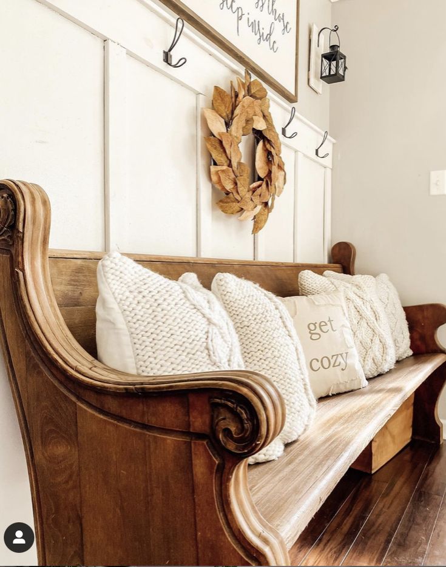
**Question:** Quick one: depth of the dried magnolia leaf wreath in centimetres? Answer in a sentence.
**Answer:** From where the picture was taken, the dried magnolia leaf wreath is about 226 cm away.

**Question:** Quick one: depth of the cable knit pillow seen at [270, 352] in centimetres? Answer in a sentence.
**Answer:** From where the picture was taken, the cable knit pillow seen at [270, 352] is about 177 cm away.

**Question:** Quick one: depth of the black metal lantern in centimetres? Answer in a sentence.
**Answer:** From where the picture was taken, the black metal lantern is about 304 cm away.

**Question:** Quick one: depth of the point at [110, 0] in centimetres? Answer in a sentence.
**Answer:** From where the picture was taken, the point at [110, 0] is about 187 cm away.

